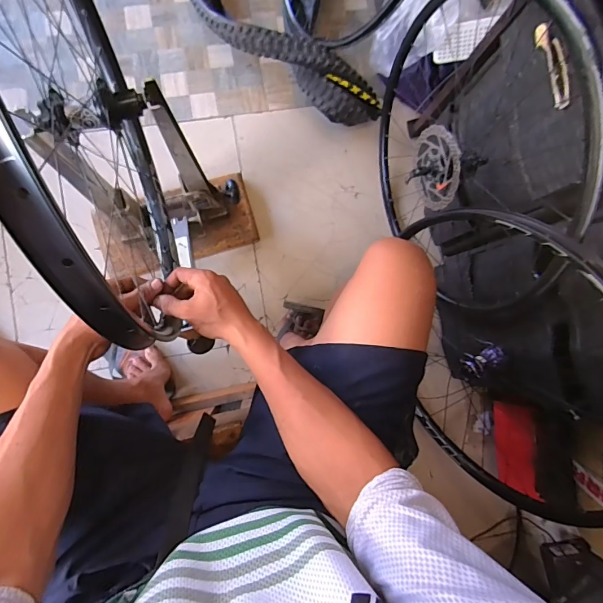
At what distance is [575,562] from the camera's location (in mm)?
791

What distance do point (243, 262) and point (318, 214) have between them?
239 mm

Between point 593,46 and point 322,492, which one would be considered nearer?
point 322,492

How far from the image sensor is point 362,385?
463 millimetres

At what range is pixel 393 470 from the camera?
379 millimetres

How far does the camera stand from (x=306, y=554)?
317 millimetres

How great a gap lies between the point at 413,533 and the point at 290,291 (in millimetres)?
749

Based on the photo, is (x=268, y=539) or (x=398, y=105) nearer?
(x=268, y=539)

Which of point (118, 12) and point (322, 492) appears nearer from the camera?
point (322, 492)

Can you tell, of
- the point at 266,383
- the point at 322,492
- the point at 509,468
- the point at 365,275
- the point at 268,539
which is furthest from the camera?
the point at 509,468

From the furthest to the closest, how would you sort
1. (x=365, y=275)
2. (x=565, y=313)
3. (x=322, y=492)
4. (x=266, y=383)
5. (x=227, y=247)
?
(x=227, y=247) → (x=565, y=313) → (x=365, y=275) → (x=266, y=383) → (x=322, y=492)

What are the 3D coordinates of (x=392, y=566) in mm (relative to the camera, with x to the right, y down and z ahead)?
(67, 196, 294)

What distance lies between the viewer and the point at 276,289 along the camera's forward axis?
1.013m

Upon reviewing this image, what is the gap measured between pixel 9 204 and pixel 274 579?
1.093 feet

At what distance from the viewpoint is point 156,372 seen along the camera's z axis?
2.940 feet

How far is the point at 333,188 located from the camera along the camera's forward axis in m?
1.046

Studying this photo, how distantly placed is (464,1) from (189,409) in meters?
1.020

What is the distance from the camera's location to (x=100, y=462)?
0.446m

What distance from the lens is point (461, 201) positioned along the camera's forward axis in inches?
33.00

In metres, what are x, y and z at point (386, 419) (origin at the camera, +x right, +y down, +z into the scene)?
(0.100, 0.140, 0.465)

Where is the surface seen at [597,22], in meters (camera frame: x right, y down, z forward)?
(0.367, -0.346, 0.483)

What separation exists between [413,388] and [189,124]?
0.886 m

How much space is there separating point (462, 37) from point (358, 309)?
710mm
